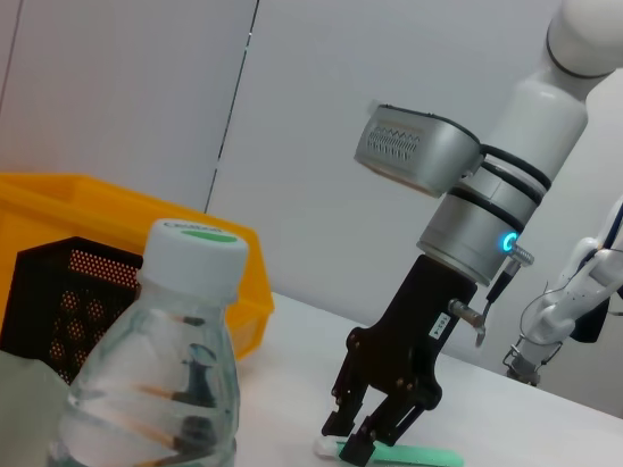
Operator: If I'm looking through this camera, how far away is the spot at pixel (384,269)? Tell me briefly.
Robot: It's about 88.1 centimeters away.
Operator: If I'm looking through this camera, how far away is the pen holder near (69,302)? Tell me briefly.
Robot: It's about 39.0 centimeters away.
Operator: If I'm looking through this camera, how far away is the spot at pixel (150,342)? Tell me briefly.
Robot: It's about 20.8 centimeters away.
